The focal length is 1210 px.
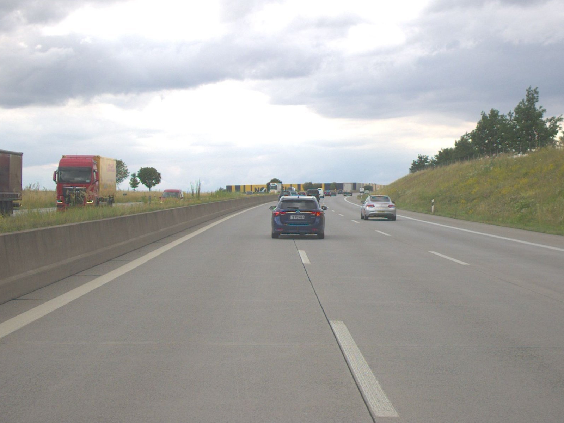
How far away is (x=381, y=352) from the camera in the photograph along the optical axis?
1170 cm

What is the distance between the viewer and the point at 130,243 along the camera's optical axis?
1144 inches

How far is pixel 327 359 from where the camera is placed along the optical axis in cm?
1114

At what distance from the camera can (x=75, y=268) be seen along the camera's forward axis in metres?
21.4

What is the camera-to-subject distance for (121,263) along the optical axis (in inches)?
988

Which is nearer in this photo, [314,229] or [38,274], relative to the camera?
[38,274]

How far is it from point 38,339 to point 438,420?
550 centimetres

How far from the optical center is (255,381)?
9.86 meters

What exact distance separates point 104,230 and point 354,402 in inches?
677

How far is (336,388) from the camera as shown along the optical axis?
9.54m

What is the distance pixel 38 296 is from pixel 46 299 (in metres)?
0.74

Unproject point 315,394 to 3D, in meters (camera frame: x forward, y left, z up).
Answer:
(9.23, -0.26, -1.39)

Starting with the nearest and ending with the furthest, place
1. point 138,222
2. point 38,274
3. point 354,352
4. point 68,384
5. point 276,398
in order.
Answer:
1. point 276,398
2. point 68,384
3. point 354,352
4. point 38,274
5. point 138,222

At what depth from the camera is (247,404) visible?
8743mm

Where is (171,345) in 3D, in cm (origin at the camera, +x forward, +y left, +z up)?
(1205, 110, -133)

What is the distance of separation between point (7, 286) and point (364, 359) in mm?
6653

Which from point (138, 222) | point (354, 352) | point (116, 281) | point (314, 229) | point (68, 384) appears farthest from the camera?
point (314, 229)

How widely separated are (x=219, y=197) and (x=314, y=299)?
172 feet

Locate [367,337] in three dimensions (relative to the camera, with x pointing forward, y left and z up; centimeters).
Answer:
(1290, -91, -134)

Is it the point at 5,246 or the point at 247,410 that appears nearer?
the point at 247,410

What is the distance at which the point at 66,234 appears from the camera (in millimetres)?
21149

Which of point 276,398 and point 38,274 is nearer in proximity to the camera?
point 276,398

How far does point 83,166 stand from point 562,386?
72114 mm
